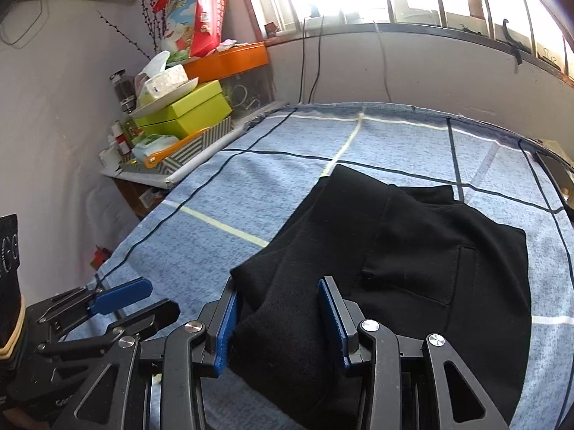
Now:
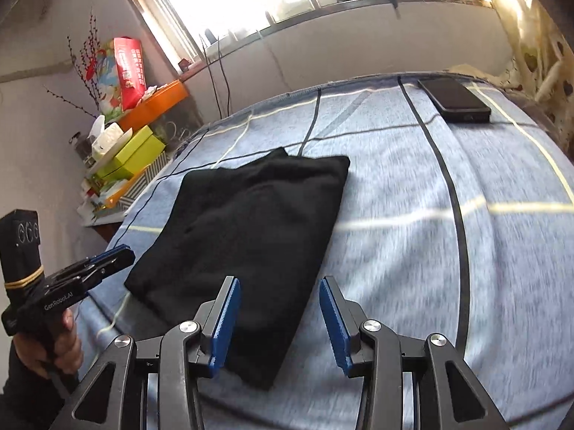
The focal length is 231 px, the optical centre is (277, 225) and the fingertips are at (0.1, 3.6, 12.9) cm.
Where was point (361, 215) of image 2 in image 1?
[533, 309]
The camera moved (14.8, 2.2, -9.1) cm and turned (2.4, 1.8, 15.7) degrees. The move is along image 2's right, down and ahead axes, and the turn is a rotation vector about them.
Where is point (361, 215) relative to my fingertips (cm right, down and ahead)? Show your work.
Match in image 1: (533, 309)
Lens distortion: too large to triangulate
Depth by eye ≈ 18.0 cm
Right of the camera ≈ 6.9 cm
Down from the camera ≈ -0.8 cm
Offset = (right, down, depth) - fingertips = (6.9, -0.8, 18.0) - (0.1, 3.6, 12.9) = (6.8, -4.4, 5.1) cm
Would the fingertips close on that exact spot? no
